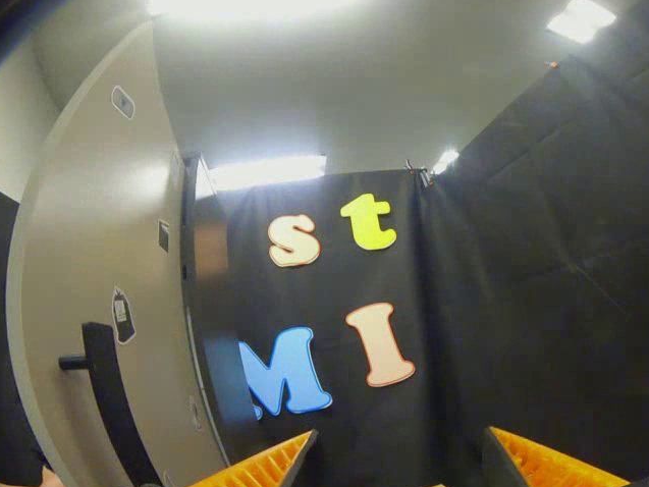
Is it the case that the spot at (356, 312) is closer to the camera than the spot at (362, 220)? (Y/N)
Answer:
Y.
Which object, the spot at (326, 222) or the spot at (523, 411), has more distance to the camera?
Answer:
The spot at (326, 222).
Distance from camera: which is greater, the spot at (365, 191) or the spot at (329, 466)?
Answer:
The spot at (365, 191).
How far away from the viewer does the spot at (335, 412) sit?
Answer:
84.8cm.
